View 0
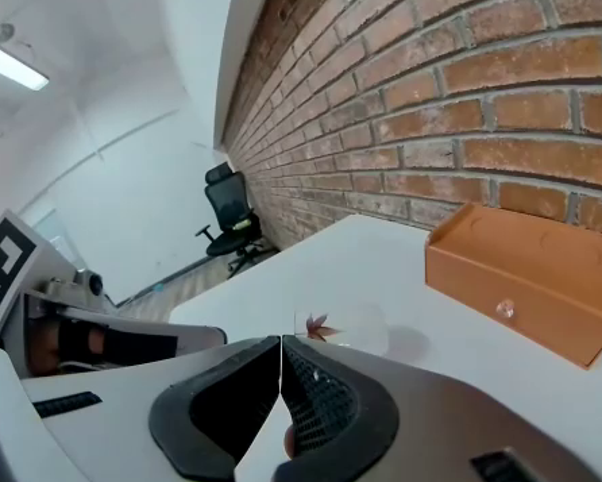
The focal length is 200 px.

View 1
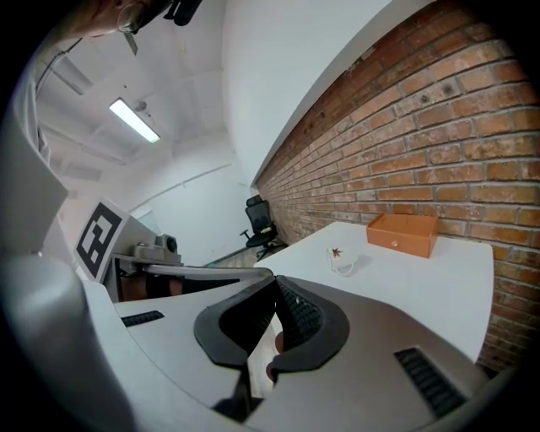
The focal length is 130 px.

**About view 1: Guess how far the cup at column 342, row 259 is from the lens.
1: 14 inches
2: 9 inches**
1

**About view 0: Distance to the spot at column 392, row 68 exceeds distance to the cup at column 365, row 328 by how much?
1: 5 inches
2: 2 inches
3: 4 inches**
3

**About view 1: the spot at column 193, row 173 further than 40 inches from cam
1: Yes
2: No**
1

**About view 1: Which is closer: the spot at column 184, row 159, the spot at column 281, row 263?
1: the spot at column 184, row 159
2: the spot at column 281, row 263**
2

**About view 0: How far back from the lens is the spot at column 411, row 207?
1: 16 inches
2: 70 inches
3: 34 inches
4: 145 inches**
1

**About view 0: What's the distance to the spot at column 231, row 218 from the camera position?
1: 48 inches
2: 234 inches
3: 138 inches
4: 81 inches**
4

